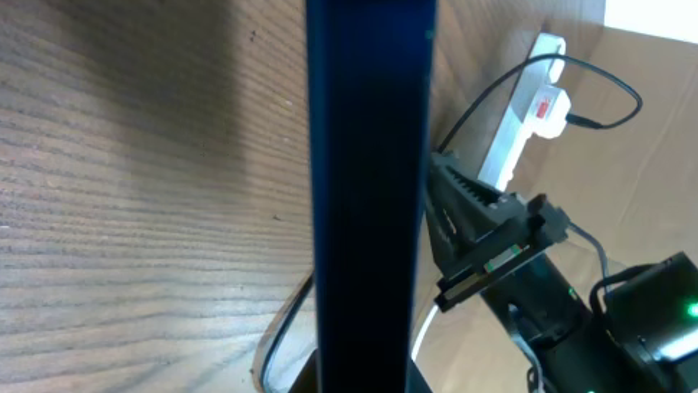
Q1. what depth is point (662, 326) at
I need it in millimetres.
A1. Point (662, 326) sits about 261 millimetres away.

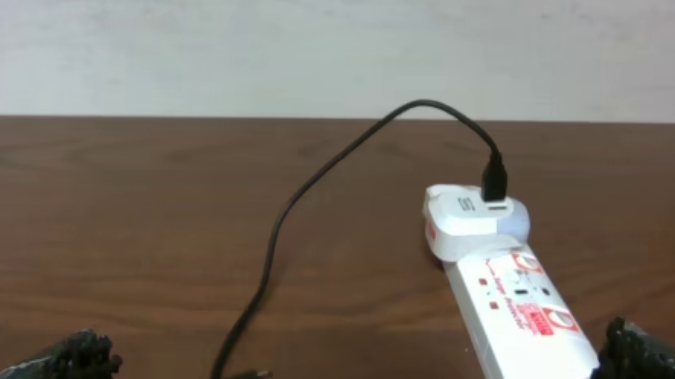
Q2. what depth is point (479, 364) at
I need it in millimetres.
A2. Point (479, 364) sits about 299 millimetres away.

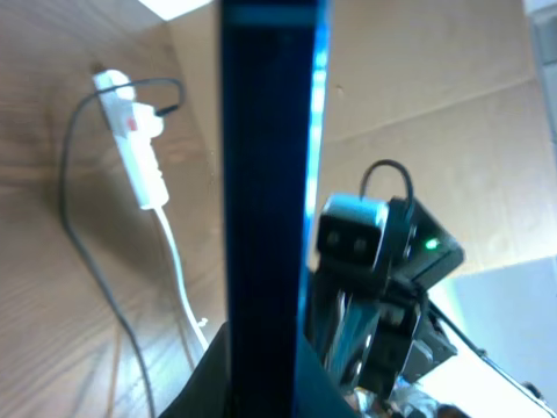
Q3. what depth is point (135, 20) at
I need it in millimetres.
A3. Point (135, 20) sits about 755 millimetres away.

